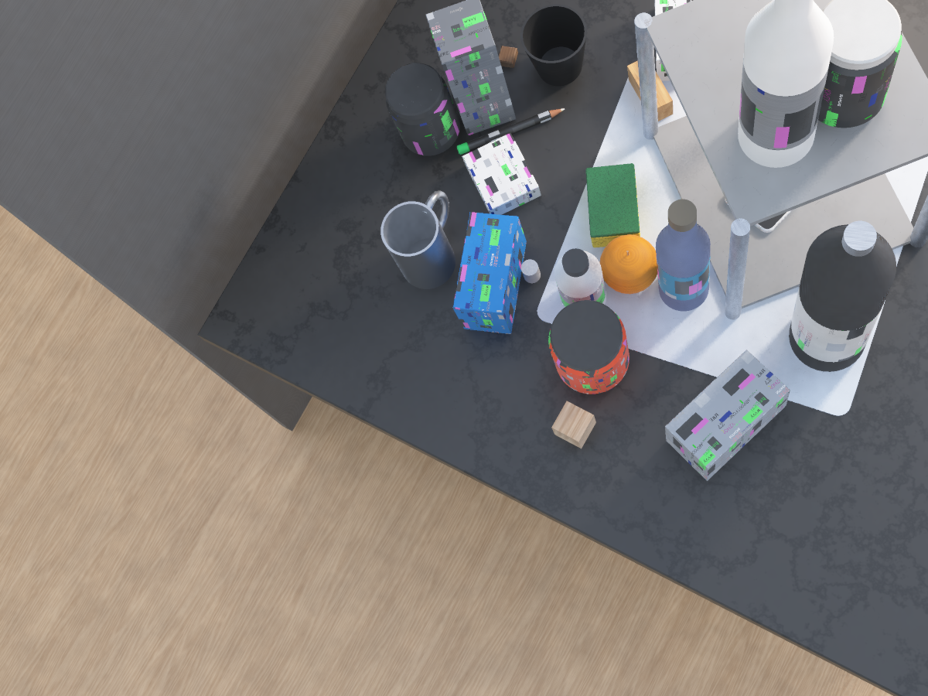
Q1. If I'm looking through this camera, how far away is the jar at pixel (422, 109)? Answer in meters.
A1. 1.55 m.

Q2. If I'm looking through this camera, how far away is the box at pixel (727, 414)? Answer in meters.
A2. 1.42 m.

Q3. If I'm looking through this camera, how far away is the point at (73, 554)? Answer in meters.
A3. 2.24 m.

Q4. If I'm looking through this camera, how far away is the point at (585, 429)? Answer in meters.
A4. 1.48 m.

